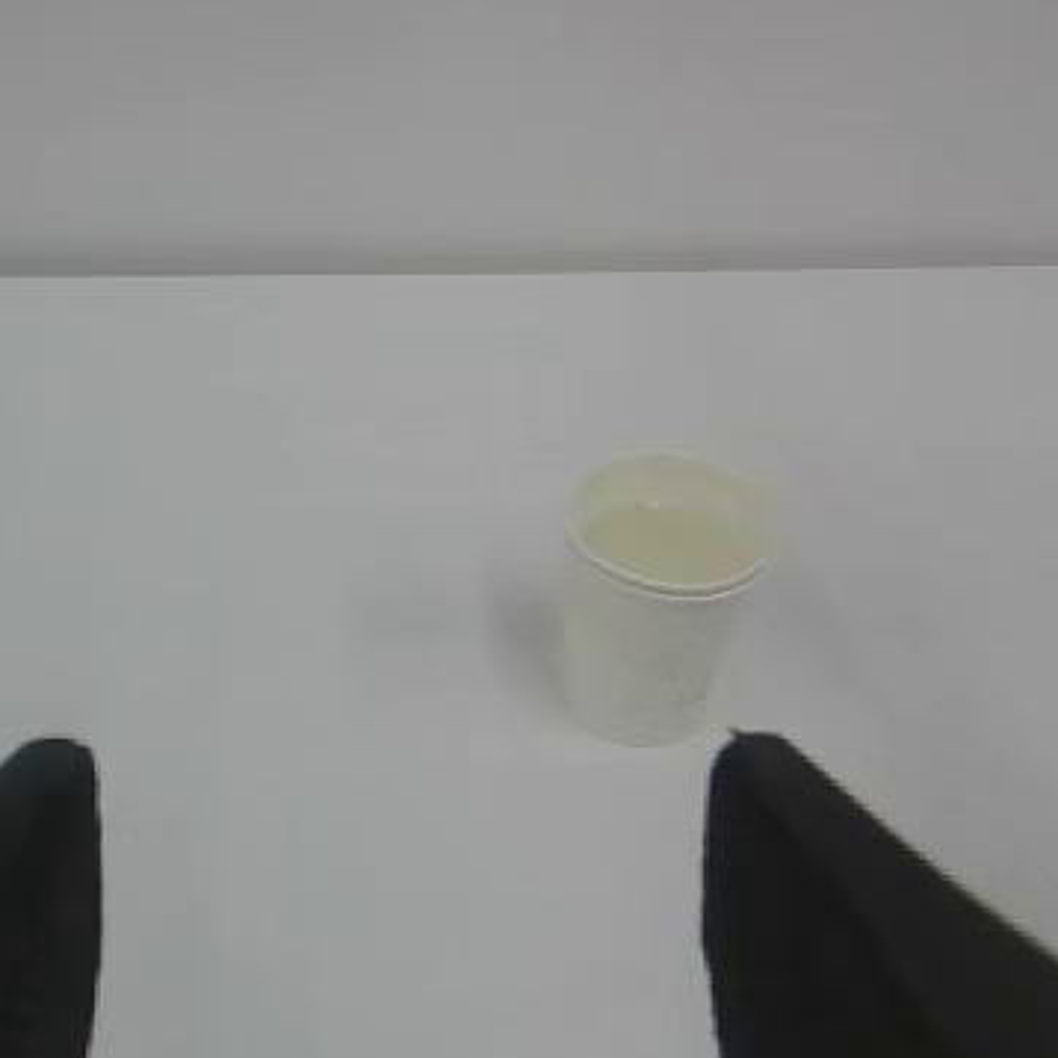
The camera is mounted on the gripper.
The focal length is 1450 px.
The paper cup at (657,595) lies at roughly 46.2cm from the camera.
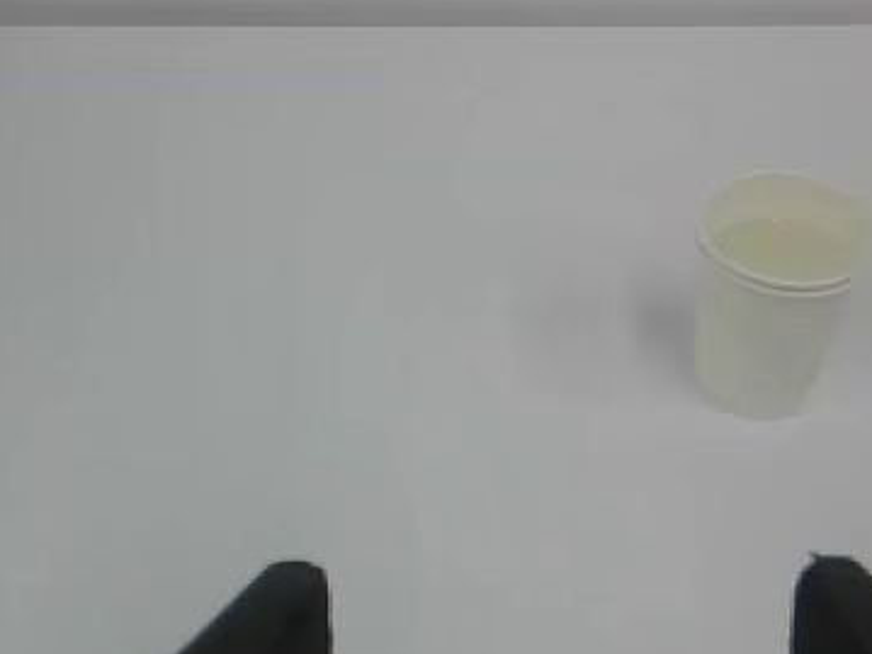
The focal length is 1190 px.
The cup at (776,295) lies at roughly 45.0cm from the camera.
